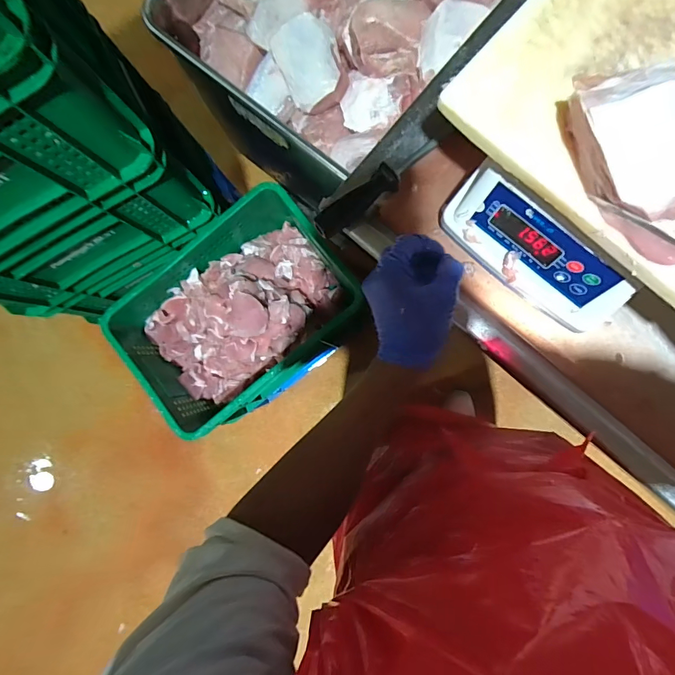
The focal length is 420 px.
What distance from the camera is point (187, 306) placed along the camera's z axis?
1.07 m

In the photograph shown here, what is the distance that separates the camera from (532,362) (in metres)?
0.53

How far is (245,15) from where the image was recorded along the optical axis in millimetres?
844

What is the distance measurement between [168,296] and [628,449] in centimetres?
99.6

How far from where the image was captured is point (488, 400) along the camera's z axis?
4.486ft

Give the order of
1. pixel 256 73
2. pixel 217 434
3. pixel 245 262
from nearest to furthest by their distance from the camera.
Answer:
pixel 256 73 < pixel 245 262 < pixel 217 434

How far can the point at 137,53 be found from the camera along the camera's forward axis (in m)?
1.50

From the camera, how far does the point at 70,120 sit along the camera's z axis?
577 millimetres

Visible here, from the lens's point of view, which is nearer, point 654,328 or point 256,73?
point 654,328

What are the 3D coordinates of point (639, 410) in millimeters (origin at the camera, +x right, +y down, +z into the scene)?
(385, 93, 534)

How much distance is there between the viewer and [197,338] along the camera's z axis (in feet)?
3.58

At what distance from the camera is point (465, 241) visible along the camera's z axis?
0.52 m

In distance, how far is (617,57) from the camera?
1.277ft

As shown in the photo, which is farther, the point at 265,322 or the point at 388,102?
the point at 265,322

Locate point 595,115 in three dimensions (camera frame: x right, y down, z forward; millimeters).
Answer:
(202, -174, 329)

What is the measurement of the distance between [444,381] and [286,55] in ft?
3.19

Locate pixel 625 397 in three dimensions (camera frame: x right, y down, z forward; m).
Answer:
(0.369, 0.076, 0.537)

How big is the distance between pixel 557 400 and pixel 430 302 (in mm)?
264

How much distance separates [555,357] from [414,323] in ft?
0.89

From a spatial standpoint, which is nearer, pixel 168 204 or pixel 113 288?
pixel 168 204

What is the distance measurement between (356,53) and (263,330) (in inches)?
23.27

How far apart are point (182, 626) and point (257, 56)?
948mm

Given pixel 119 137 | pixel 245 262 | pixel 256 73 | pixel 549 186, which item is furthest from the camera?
pixel 245 262
